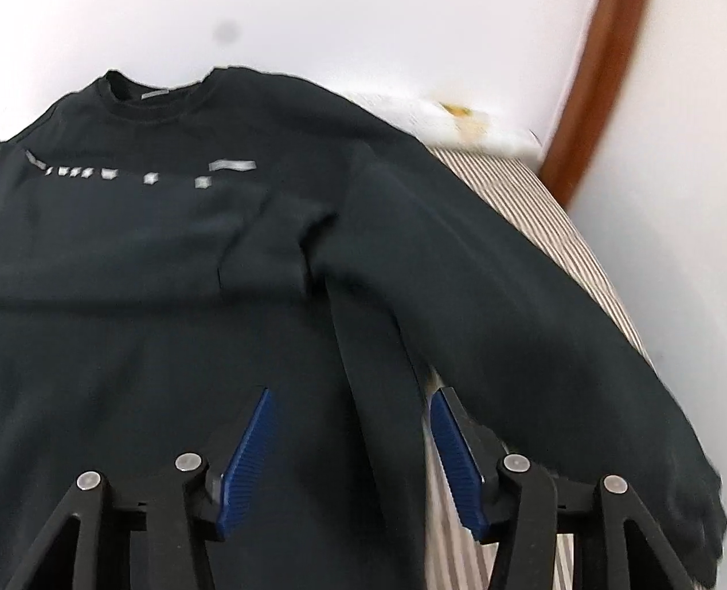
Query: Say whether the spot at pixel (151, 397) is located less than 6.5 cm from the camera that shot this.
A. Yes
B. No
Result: B.
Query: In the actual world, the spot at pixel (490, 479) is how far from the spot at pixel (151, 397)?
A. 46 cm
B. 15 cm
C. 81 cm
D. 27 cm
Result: B.
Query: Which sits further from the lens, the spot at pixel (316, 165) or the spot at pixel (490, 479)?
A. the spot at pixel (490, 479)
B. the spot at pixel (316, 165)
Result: B.
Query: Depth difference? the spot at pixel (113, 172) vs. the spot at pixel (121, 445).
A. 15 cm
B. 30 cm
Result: A.
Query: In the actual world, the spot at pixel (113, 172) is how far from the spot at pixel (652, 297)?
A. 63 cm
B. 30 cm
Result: A.
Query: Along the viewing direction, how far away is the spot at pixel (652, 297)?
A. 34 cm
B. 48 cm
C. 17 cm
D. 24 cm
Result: A.
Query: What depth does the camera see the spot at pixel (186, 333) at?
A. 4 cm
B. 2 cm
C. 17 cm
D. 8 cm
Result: C.
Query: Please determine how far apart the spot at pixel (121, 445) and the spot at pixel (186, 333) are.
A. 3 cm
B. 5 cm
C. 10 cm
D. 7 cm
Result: D.
